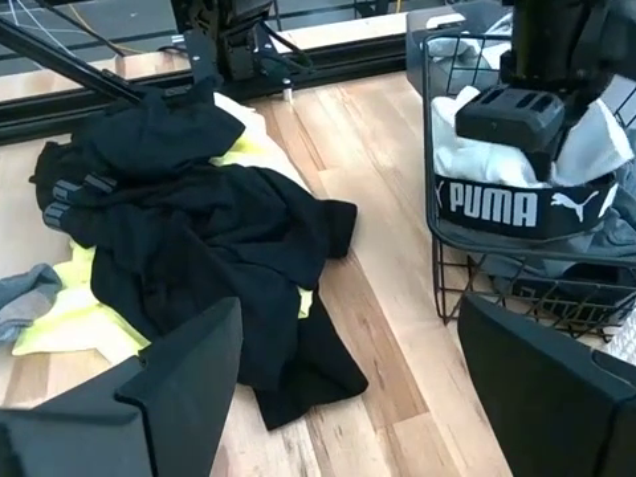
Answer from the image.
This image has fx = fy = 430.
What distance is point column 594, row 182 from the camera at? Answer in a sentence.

Point column 594, row 182 appears at a camera distance of 11.6 inches.

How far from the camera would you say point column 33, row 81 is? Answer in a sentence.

Measured from the camera, point column 33, row 81 is 24.1 inches away.

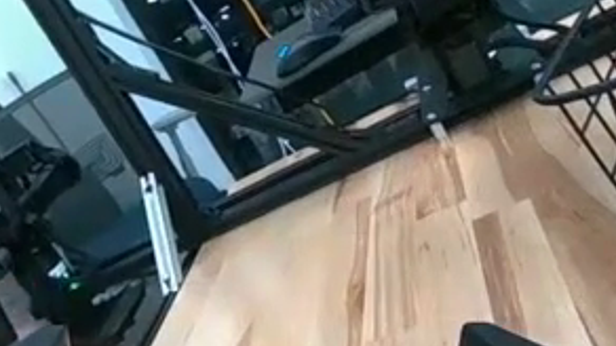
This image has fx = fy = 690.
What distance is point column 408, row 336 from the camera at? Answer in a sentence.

Point column 408, row 336 appears at a camera distance of 17.0 inches.

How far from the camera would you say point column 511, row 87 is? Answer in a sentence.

Measured from the camera, point column 511, row 87 is 27.6 inches away.

